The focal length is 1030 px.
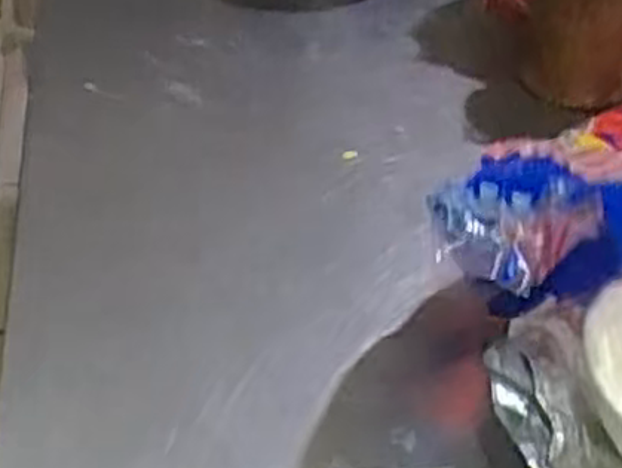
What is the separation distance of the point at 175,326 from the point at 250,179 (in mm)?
152

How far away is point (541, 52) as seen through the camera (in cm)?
89.3

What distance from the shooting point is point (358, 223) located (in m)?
0.761

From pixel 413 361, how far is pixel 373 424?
6.2 centimetres

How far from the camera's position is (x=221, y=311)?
69.4 cm

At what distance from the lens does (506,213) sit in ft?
1.765

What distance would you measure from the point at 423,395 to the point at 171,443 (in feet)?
0.518

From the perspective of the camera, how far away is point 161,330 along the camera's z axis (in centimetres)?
68.8

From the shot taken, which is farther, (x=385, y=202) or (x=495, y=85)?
(x=495, y=85)

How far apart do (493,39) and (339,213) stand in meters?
0.257

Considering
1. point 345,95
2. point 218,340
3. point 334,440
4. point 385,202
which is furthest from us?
point 345,95

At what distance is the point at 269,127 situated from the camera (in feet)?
2.741

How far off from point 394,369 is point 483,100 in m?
0.341

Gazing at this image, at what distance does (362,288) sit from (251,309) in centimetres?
7.9

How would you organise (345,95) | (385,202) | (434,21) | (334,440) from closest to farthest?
(334,440)
(385,202)
(345,95)
(434,21)

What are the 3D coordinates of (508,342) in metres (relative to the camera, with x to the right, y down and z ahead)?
(0.114, 0.063, 0.605)

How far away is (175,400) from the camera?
634 millimetres

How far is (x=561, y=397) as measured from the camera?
1.903 feet

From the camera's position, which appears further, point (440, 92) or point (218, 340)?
point (440, 92)

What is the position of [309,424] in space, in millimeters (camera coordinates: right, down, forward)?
(-1, 114, 618)

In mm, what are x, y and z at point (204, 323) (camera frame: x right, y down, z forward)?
(-72, 59, 685)

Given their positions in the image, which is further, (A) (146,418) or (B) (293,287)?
(B) (293,287)

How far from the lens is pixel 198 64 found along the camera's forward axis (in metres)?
0.911
